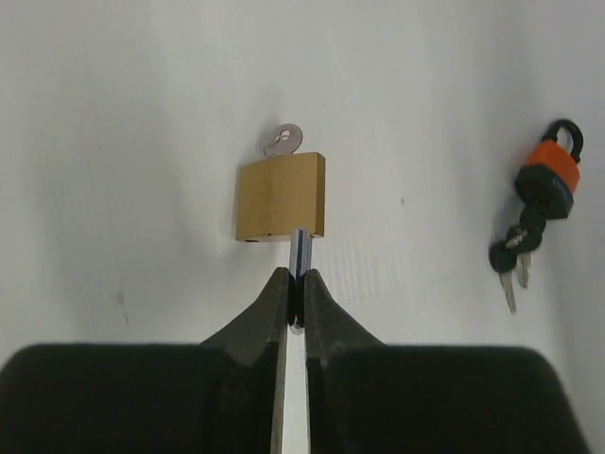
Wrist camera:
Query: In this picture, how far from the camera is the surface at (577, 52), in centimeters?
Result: 30.4 cm
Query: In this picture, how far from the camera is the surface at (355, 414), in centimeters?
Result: 3.1 cm
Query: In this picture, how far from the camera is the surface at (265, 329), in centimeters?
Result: 8.7 cm
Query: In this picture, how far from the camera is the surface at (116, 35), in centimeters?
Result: 18.2 cm
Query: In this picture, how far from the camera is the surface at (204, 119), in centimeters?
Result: 19.6 cm
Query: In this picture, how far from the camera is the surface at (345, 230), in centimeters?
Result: 22.3 cm
